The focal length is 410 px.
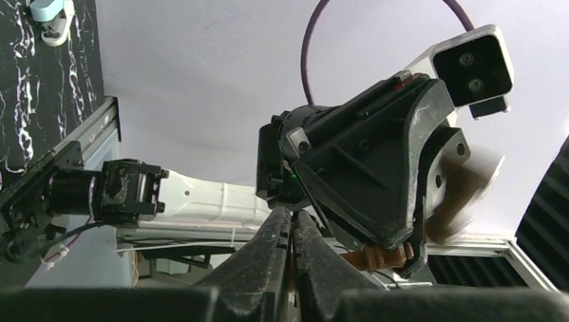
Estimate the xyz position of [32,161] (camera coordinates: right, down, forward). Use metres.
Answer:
(-0.314, 0.000, 0.519)

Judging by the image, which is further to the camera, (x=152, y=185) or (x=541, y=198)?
(x=541, y=198)

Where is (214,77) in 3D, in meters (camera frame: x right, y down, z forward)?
(-0.132, -0.158, 0.785)

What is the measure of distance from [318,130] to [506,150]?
0.769 metres

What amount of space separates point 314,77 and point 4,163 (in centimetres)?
52.1

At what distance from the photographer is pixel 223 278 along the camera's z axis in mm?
80

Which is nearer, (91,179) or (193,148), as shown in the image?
(91,179)

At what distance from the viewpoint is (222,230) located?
82.9cm

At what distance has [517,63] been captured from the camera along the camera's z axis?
0.767 meters

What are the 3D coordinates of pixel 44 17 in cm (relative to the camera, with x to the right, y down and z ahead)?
(-28.4, -17.0, 49.1)

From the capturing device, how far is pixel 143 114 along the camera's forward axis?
0.822 m

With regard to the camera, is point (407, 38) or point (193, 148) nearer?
point (407, 38)

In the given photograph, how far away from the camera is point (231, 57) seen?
0.767 m

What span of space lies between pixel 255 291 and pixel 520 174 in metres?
0.977

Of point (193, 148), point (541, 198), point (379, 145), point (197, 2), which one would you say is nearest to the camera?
point (379, 145)

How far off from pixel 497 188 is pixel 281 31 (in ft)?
1.946

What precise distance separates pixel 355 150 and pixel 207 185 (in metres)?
0.383

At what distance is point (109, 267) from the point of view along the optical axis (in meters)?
0.841

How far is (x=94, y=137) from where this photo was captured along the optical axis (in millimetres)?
723

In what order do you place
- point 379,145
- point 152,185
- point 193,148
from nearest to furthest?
point 379,145
point 152,185
point 193,148

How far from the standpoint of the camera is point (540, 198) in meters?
2.699

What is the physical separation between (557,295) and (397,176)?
6.72 inches

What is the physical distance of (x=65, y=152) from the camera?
0.596 metres
